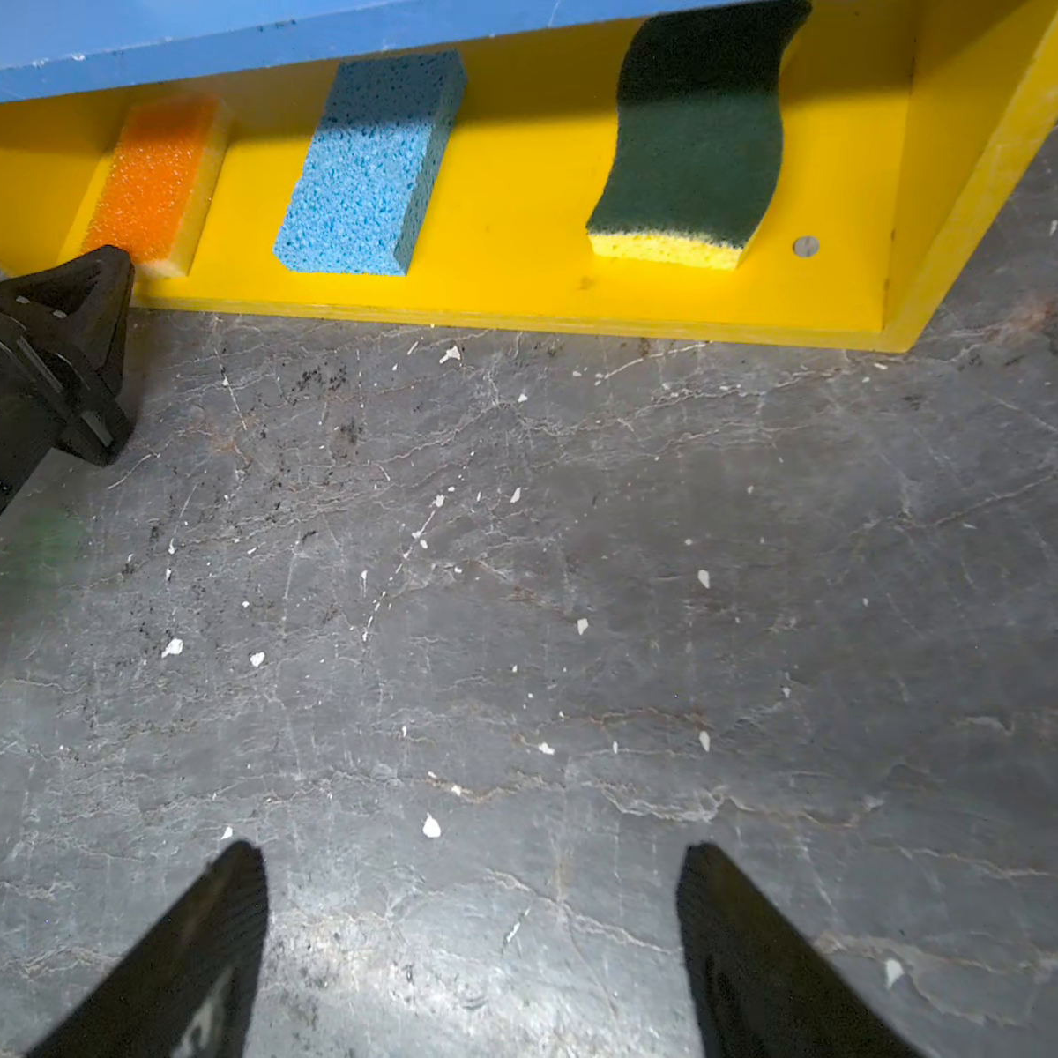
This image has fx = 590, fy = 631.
Which one, the blue sponge at column 377, row 148 or the orange sponge at column 166, row 167, is not the leftmost of the two?
the blue sponge
In 'from the camera, the orange sponge at column 166, row 167 is on the ___ of the blue sponge at column 377, row 148', which option is incorrect, left or right?
right
